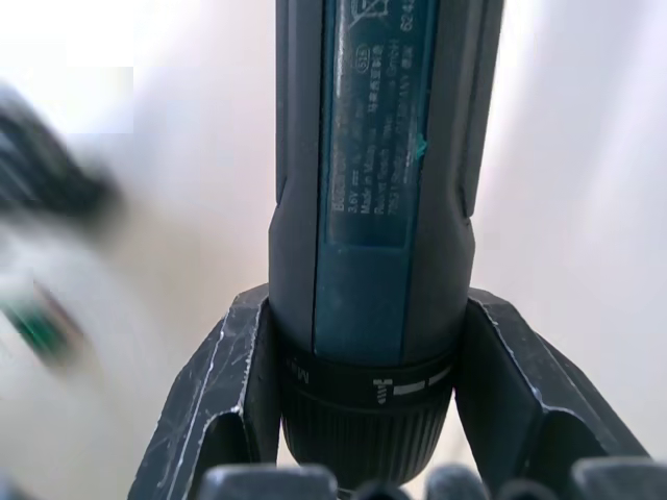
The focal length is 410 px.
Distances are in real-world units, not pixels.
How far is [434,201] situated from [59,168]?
238mm

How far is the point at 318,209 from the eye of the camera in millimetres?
63

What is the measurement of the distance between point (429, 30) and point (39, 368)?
0.298 m

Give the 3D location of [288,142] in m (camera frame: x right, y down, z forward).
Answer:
(-0.008, -0.017, 0.065)

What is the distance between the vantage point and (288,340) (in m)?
0.073

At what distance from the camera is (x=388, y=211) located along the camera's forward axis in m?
0.061

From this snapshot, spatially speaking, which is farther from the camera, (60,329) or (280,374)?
(60,329)

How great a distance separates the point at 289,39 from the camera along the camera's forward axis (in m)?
0.062

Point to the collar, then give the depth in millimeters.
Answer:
[365,396], 70 millimeters

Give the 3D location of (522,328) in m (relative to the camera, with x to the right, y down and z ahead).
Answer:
(0.032, 0.014, 0.069)

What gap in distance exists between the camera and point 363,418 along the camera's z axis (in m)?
0.072

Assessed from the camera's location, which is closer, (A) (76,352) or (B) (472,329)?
(B) (472,329)

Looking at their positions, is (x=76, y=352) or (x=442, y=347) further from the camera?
(x=76, y=352)

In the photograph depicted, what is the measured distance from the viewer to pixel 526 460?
6.1 cm

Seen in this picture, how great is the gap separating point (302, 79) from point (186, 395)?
0.050m

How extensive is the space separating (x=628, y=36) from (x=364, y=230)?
19.1 cm

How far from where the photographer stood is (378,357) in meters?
0.067

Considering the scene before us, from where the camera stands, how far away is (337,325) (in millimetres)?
67
